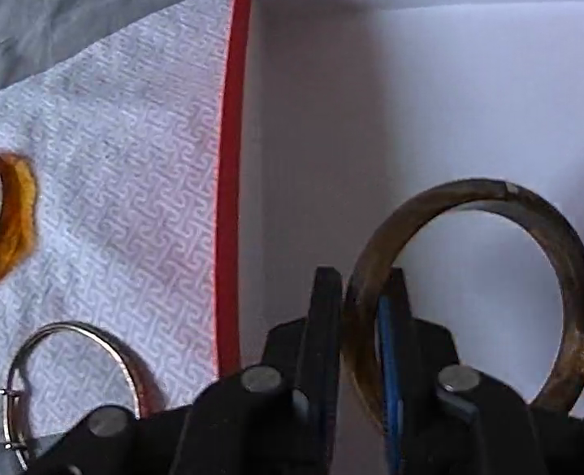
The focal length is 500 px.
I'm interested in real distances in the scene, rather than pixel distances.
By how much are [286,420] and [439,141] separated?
0.439ft

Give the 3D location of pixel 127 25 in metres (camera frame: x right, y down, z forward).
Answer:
(-0.090, -0.106, 0.235)

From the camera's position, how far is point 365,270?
0.388 ft

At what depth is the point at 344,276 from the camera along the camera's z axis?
0.169 meters

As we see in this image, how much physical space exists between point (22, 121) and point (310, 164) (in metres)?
0.155

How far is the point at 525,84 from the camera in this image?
18.3cm

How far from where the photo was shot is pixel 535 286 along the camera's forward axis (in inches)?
6.10

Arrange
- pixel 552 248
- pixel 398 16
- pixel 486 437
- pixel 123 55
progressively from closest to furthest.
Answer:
1. pixel 486 437
2. pixel 552 248
3. pixel 398 16
4. pixel 123 55

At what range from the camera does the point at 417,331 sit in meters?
0.098

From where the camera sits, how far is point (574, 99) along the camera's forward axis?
176 mm

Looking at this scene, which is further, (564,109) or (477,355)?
(564,109)

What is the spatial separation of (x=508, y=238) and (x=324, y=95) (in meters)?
0.091

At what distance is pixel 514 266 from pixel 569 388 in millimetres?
55

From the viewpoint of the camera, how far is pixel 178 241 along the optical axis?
18.6cm

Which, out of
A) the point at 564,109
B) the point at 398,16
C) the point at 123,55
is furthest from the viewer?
the point at 123,55

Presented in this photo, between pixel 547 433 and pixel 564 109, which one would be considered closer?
pixel 547 433

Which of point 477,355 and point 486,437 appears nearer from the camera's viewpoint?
point 486,437

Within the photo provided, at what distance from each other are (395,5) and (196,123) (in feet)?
0.334

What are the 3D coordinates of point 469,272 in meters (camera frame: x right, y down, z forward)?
(0.060, 0.013, 0.163)

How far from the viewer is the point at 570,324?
11.8 cm

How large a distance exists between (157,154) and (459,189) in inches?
5.09

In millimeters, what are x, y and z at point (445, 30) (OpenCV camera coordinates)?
(66, -89, 196)

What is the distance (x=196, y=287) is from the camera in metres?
0.178
